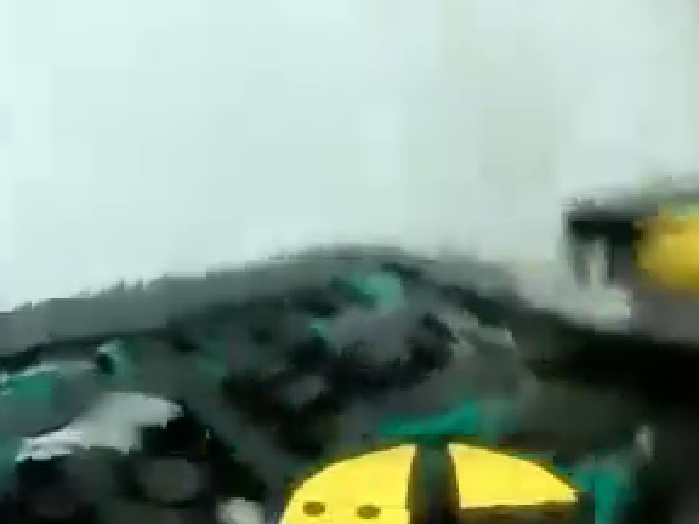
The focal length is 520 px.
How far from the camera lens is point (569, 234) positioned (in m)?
1.25

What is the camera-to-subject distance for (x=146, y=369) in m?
0.32

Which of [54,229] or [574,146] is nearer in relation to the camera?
[54,229]

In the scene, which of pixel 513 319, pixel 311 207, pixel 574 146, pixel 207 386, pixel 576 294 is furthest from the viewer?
pixel 574 146

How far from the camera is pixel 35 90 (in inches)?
19.50

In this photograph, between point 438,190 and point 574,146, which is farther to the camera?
point 574,146

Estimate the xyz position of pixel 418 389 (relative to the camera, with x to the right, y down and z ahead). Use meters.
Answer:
(0.040, 0.078, 0.306)

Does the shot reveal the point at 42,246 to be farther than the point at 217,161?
No

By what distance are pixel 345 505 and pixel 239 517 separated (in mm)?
130

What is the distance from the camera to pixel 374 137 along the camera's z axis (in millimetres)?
829

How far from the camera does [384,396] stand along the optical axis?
29.9 cm

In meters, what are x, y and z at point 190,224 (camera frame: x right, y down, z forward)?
(-0.216, -0.047, 0.672)

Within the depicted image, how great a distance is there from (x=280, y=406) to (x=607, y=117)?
133.0cm

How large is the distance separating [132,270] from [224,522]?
0.50 metres

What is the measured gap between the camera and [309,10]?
69.8 cm

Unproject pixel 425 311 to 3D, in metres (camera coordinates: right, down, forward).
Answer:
(0.064, 0.042, 0.434)

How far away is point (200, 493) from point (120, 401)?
100mm

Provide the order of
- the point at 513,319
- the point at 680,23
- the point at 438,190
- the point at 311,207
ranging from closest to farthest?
1. the point at 513,319
2. the point at 311,207
3. the point at 438,190
4. the point at 680,23

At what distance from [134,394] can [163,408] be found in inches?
1.04

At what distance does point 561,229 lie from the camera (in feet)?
4.05

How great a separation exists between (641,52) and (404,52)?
1.00 m

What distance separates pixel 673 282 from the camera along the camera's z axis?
254 mm

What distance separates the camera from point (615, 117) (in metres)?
1.30
